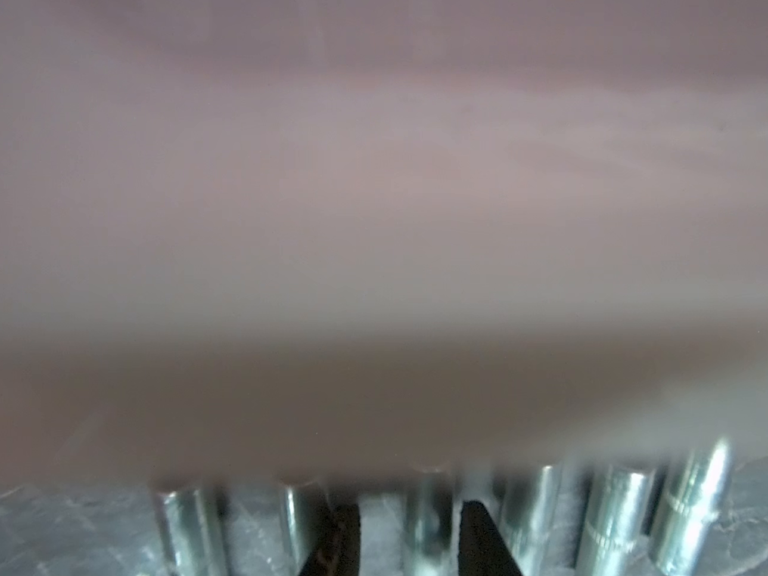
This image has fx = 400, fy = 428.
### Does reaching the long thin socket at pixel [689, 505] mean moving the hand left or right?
right

